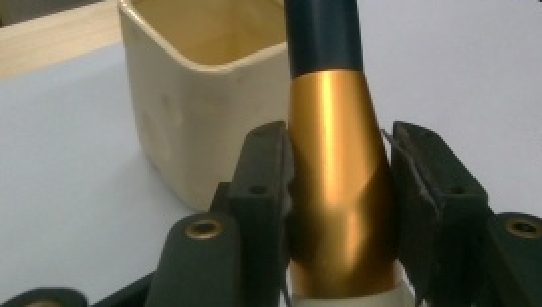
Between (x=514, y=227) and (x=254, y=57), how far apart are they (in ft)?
0.471

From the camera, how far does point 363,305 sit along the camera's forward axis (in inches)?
2.97

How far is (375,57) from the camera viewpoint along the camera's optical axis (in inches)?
15.46

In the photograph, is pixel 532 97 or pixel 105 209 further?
pixel 532 97

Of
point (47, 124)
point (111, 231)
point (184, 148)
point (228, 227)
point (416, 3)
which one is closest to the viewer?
point (228, 227)

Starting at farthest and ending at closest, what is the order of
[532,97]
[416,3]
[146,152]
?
[416,3]
[532,97]
[146,152]

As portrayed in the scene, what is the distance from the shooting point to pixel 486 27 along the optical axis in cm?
45.6

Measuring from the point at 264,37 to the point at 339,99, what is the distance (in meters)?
0.183

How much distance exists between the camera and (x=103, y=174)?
0.899ft

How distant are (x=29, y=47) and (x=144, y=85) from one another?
0.216 m

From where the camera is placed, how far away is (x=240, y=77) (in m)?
0.189

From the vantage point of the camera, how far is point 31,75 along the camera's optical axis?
32.8 cm

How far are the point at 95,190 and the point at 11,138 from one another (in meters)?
0.072

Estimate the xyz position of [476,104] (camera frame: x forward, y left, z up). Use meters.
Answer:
(0.363, -0.177, 0.042)

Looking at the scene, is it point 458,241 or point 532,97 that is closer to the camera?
point 458,241

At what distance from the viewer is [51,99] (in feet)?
1.025

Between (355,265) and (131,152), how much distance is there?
234 millimetres

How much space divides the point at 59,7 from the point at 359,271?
1.679m

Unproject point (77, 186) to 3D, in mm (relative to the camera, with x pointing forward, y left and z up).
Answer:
(266, 114, -19)

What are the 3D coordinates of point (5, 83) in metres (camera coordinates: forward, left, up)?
(0.320, 0.189, 0.050)

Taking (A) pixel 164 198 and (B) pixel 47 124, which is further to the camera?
(B) pixel 47 124

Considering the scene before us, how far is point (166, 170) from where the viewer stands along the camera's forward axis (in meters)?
0.253

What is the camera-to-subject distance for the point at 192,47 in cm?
26.2
